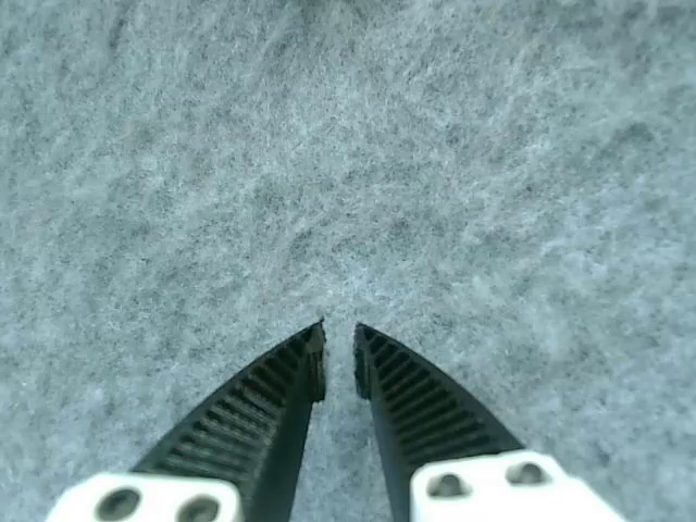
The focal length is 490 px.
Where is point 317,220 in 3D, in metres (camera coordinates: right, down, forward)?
(-0.009, -0.012, 0.141)

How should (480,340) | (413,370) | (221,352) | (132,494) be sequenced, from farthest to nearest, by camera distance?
(221,352), (480,340), (413,370), (132,494)

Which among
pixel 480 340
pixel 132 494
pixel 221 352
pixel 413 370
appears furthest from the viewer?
pixel 221 352

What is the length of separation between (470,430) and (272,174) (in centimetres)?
9.2

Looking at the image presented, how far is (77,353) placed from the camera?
6.35 inches

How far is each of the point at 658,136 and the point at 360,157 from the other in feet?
0.242

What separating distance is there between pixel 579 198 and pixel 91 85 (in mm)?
155

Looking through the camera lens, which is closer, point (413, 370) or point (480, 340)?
point (413, 370)

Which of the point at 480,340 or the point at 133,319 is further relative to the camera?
the point at 133,319

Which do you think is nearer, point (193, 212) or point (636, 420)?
point (636, 420)

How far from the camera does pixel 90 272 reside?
16.1cm

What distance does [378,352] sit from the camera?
0.113m

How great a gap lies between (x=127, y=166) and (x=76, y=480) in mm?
102

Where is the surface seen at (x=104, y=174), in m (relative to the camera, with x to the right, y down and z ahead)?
(-0.079, -0.028, 0.161)

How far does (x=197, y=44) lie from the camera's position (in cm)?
15.4

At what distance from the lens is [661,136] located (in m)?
0.118

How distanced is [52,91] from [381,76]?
0.115 m

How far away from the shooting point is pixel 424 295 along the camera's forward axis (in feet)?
0.431

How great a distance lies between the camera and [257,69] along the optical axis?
0.486 ft

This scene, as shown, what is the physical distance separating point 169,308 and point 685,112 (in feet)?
0.489

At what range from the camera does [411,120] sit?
0.134 meters

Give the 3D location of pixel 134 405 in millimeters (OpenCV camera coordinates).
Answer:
(-67, 45, 154)

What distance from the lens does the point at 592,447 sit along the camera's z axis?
0.119 m
